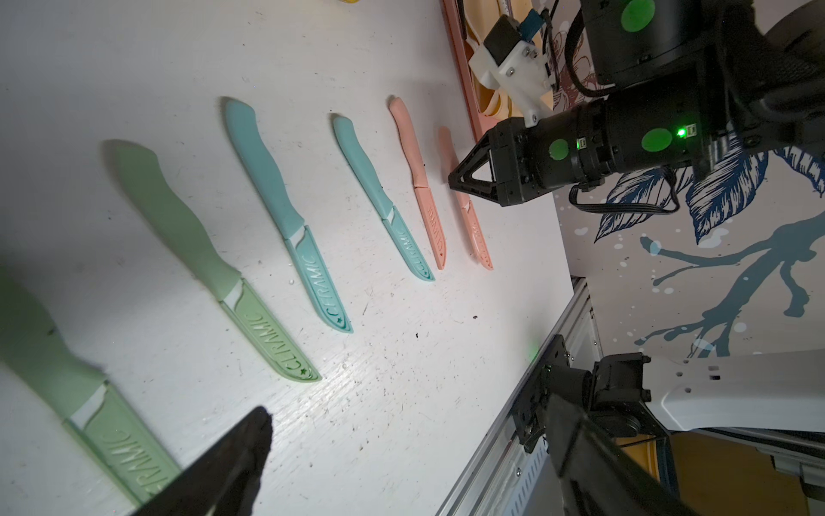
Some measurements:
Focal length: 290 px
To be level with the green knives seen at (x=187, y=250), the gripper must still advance 87mm.
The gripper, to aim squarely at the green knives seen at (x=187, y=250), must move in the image up.
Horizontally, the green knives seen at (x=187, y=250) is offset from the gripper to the left.
